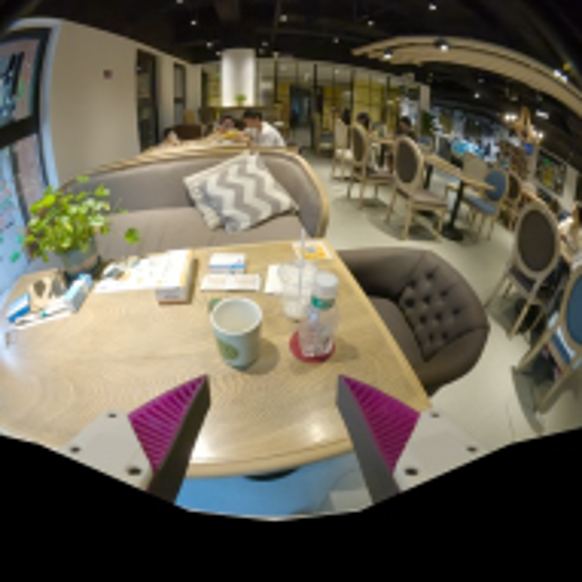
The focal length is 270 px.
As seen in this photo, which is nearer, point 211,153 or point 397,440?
point 397,440

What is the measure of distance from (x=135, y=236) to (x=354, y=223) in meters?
2.31

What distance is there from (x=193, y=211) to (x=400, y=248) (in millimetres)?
1120

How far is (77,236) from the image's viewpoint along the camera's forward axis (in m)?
0.52

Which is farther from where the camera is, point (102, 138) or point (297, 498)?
point (102, 138)

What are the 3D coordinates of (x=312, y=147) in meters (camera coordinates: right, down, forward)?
(0.533, -3.283, 5.506)

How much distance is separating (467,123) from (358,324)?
7.21 m

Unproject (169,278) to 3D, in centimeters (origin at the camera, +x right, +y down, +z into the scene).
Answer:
(-27.8, -2.6, 56.6)

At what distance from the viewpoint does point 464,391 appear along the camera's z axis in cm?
113.8

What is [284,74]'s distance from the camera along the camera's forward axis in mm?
4525

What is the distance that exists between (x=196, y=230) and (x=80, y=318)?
2.895ft

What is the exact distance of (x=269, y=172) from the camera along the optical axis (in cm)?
144.2

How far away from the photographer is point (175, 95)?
3.79 m

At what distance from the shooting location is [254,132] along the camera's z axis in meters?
2.55

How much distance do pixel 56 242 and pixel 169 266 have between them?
348 mm

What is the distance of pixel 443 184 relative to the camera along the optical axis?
13.774ft

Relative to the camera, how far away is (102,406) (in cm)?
35.4

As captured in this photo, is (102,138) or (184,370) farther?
(102,138)

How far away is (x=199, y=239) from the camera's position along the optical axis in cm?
123.8

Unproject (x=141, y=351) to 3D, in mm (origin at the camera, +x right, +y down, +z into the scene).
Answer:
(-296, 126, 464)

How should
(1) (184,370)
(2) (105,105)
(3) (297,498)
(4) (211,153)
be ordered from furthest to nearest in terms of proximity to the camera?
(2) (105,105)
(4) (211,153)
(3) (297,498)
(1) (184,370)

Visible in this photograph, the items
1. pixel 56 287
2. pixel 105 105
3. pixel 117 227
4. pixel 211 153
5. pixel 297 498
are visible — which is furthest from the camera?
pixel 105 105

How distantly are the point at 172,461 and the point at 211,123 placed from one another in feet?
15.23
